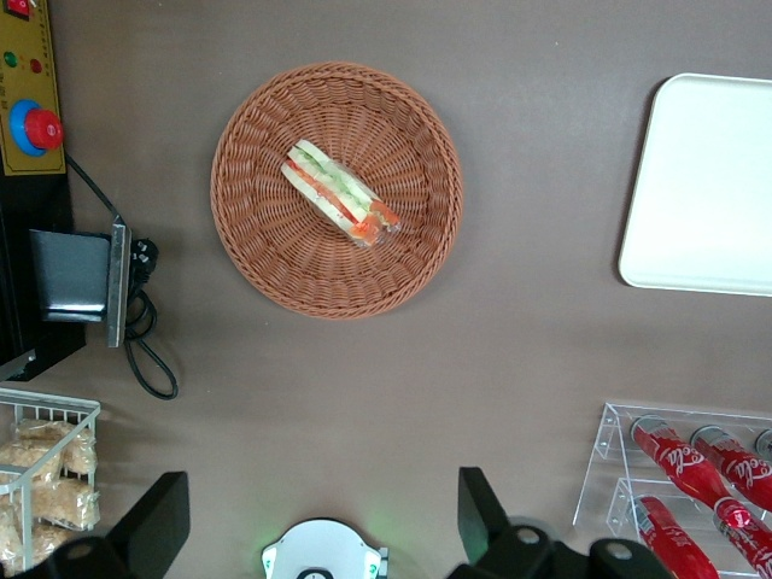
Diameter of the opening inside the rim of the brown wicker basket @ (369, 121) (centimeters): 27.4
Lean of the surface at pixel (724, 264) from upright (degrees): 90
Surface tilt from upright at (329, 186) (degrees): 47
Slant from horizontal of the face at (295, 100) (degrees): 53
